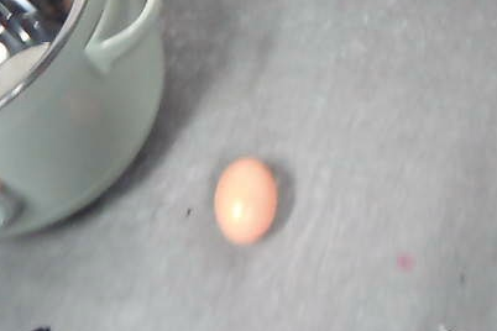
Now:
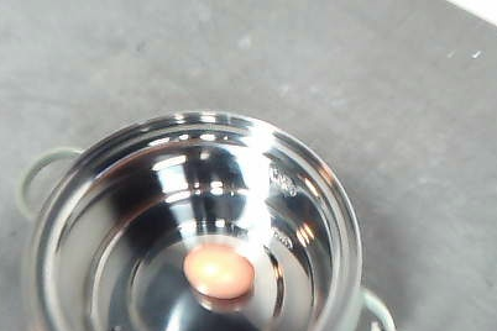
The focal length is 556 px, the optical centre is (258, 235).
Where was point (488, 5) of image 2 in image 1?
out of view
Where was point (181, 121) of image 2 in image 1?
out of view
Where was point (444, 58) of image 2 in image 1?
out of view
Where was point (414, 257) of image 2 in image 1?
out of view
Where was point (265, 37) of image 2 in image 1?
out of view
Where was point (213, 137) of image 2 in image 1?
out of view
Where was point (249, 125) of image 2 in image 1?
out of view
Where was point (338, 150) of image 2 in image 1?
out of view
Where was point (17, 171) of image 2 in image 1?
out of view
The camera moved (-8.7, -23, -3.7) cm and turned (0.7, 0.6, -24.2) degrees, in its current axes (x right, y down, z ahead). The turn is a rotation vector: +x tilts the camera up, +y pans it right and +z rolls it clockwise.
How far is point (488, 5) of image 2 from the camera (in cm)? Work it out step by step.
In image 1: out of view, so can't triangulate
Depth by eye ≈ 62.5 cm
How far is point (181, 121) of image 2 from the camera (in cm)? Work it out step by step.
In image 1: out of view, so can't triangulate
Depth by eye ≈ 41.5 cm
